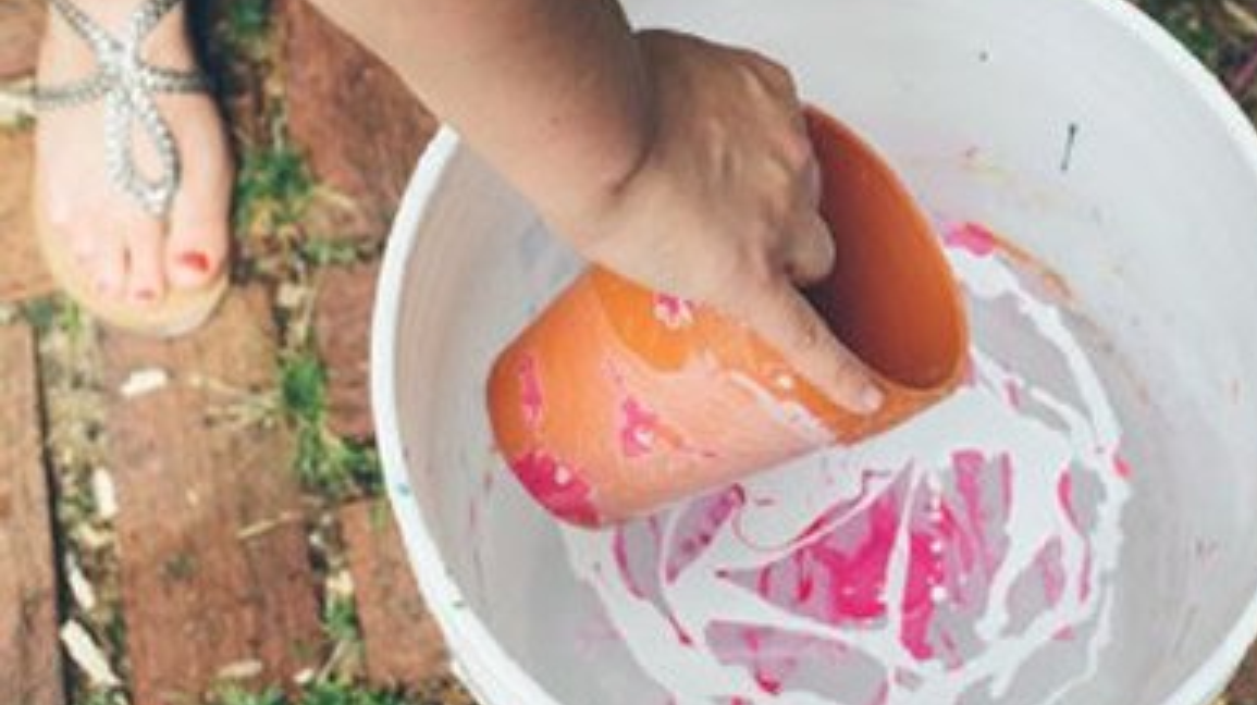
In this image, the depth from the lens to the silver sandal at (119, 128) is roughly 1.56 m.
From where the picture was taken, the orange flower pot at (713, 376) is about 1.28 m away.
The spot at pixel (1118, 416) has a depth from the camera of 1.51 m.
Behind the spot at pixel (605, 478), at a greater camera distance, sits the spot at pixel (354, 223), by 0.24 m.
